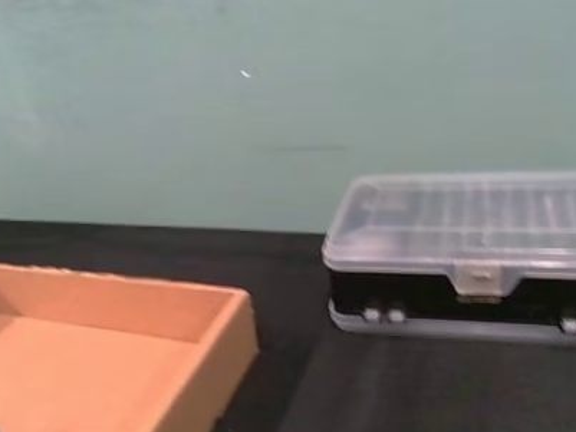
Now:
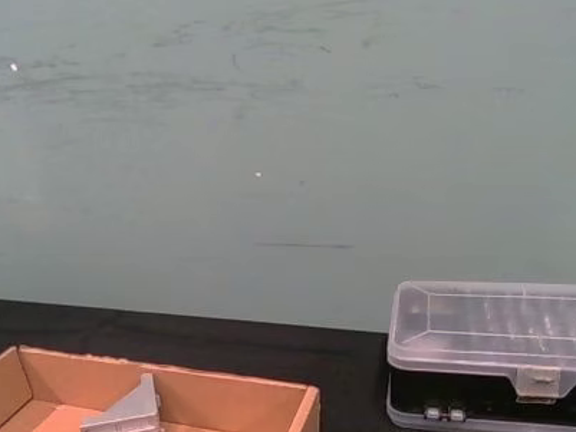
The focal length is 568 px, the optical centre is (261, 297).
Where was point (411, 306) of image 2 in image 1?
[362, 203]
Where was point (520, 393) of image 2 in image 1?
[460, 292]
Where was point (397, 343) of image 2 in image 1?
[334, 243]
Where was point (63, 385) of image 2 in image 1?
[18, 297]
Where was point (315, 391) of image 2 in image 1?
[243, 294]
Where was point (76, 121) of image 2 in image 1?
[58, 28]
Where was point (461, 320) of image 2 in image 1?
[412, 216]
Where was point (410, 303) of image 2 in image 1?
[361, 200]
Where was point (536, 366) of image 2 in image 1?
[475, 262]
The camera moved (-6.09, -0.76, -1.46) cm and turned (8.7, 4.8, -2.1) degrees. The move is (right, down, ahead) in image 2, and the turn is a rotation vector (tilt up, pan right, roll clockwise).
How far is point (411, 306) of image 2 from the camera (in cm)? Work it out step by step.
In image 1: (362, 203)
Lens distortion: small
With the camera's turn undone = (362, 203) rotated by (-8.7, -4.8, 2.1) degrees = (314, 293)
Shift in x = 314 - 411 = -97 px
Pixels from centre = 314 - 261 = 53 px
Depth = (focal length * move right - pixels from centre * move ahead) / shift = (568 * (-6.09) - 53 * (-1.46)) / (-97) = (-3459.12 - (-77.38)) / (-97) = -3381.74 / (-97) = 34.9 cm
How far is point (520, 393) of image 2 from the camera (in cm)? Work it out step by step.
In image 1: (460, 292)
Lens distortion: small
With the camera's turn undone = (460, 292) rotated by (-8.7, -4.8, 2.1) degrees = (408, 384)
Shift in x = 408 - 520 = -112 px
Pixels from centre = 408 - 261 = 147 px
Depth = (focal length * move right - pixels from centre * move ahead) / shift = (568 * (-6.09) - 147 * (-1.46)) / (-112) = (-3459.12 - (-214.62)) / (-112) = -3244.5 / (-112) = 29.0 cm
